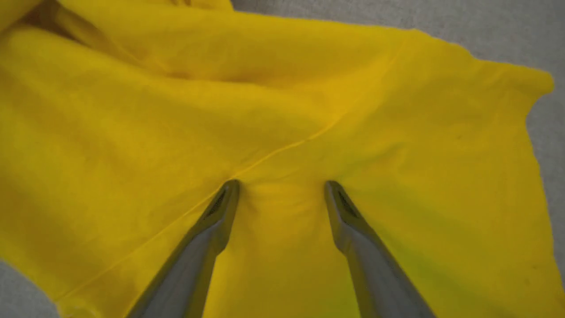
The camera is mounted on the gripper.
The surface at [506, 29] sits eleven centimetres from the camera.
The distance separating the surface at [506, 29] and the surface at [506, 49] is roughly one centimetre.
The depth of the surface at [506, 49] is eleven centimetres.
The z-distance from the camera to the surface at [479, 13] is eleven centimetres.
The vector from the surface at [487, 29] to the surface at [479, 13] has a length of one centimetre.
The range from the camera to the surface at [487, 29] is eleven centimetres.
